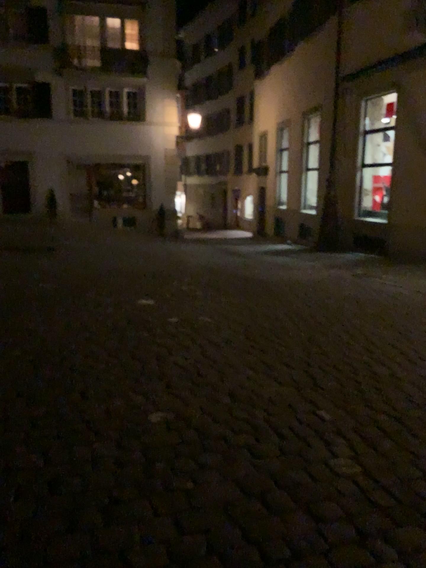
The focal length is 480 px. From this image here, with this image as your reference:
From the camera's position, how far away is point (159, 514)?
198 centimetres

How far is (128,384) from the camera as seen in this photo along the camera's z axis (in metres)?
3.28

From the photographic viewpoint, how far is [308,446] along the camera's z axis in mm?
2557

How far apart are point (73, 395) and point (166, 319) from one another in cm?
192

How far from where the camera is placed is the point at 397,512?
2039mm

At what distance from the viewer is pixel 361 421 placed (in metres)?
2.86

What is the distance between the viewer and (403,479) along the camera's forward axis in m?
2.29

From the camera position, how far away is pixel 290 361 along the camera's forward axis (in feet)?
12.6

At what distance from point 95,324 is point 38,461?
2394 millimetres

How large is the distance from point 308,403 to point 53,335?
7.85ft

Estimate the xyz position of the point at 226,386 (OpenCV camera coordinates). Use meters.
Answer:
(0.10, 0.75, 3.31)

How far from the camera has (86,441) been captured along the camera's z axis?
251 cm

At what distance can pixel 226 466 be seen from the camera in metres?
2.34

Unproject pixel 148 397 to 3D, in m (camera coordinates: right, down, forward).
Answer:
(-0.41, 0.77, 3.08)

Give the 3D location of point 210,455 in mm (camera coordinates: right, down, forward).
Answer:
(-7, 903, 2432)
